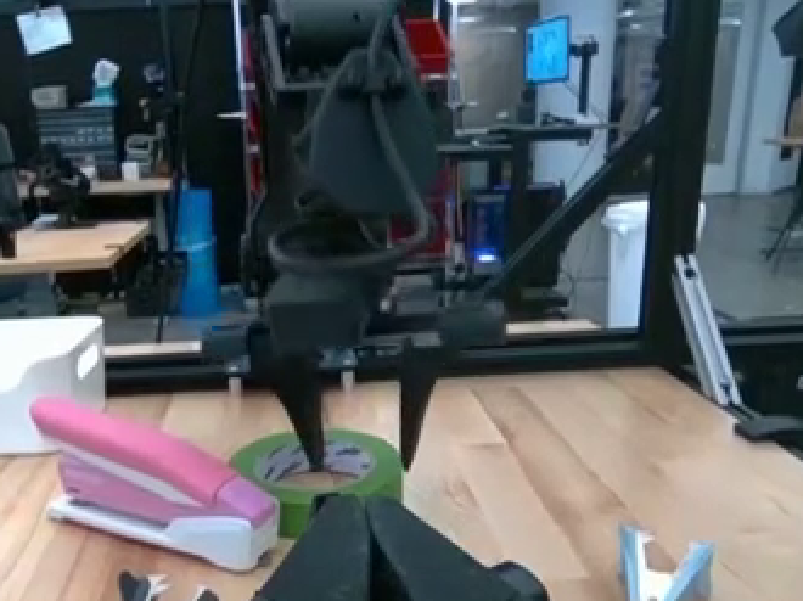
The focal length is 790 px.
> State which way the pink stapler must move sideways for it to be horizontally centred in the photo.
right
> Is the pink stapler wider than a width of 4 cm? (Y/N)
Y
